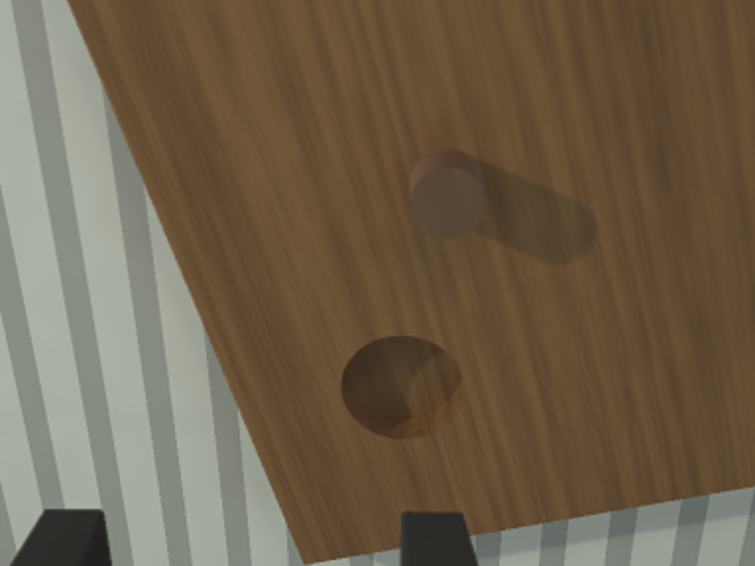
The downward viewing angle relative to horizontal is 63 degrees.
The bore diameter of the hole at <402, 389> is 2 centimeters.
